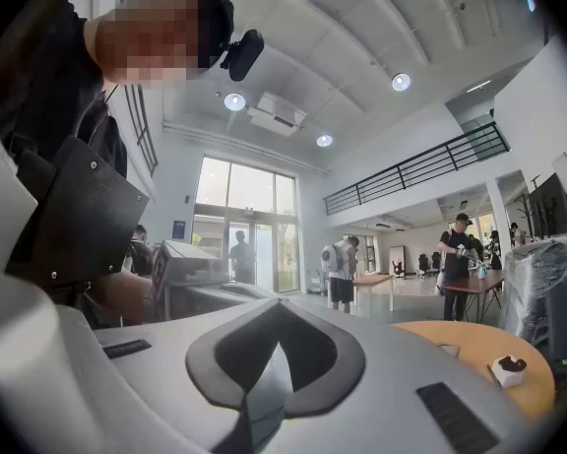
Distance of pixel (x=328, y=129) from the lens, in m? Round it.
Close to 5.14 meters.
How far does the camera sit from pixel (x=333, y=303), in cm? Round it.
About 260 centimeters from the camera.
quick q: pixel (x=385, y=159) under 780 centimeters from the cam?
yes
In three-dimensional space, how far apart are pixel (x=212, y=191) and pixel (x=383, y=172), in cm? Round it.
roughly 587 centimeters
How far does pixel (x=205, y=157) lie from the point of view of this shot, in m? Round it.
Roughly 4.48 meters from the viewpoint.
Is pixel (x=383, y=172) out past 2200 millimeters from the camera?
yes
